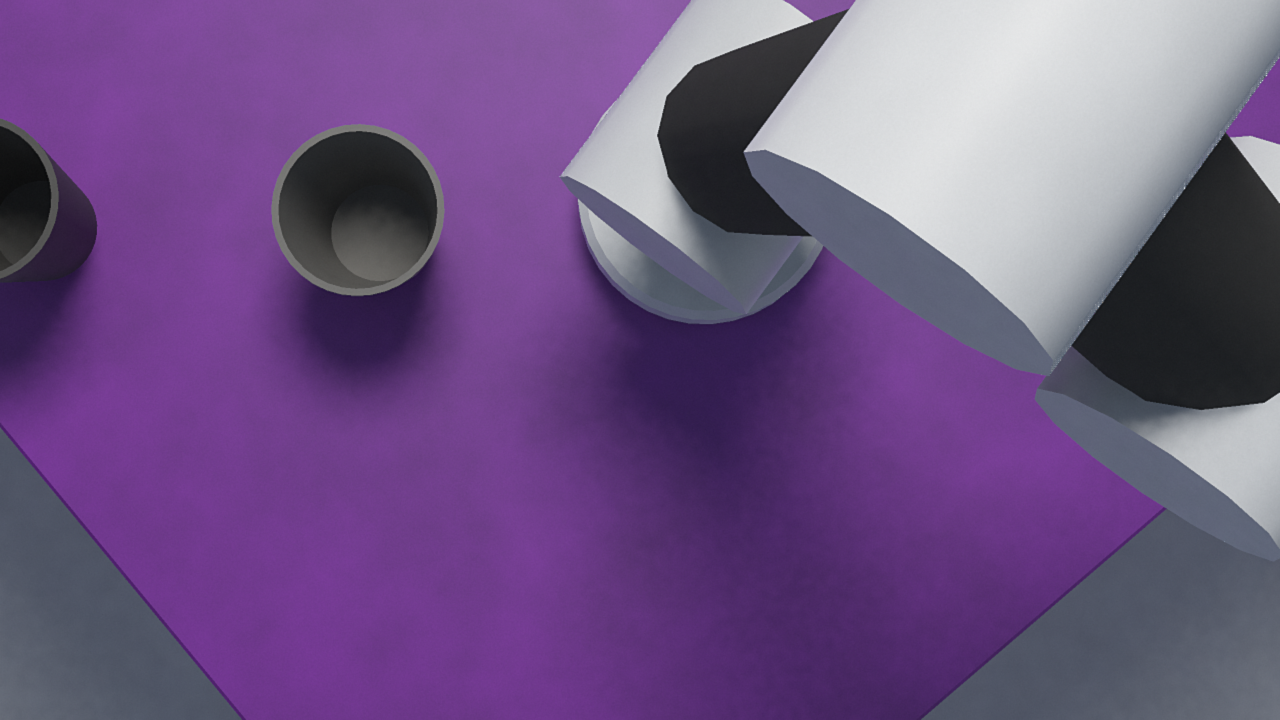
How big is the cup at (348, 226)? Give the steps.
Physical size ≈ 7.5 cm
Edges: (319, 286), (396, 133)
Apparent size = √((396 − 319)² + (286 − 133)²) = 171 px
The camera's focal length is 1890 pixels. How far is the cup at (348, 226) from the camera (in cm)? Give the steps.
Depth = focal length × physical size ÷ apparent size = 1890 × 7.5 ÷ 171 = 82.9 cm
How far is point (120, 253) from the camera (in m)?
0.907
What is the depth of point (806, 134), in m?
0.435
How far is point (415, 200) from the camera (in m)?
0.908
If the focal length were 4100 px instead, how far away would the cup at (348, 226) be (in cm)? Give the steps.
Depth = focal length × physical size ÷ apparent size = 4100 × 7.5 ÷ 171 = 179.8 cm
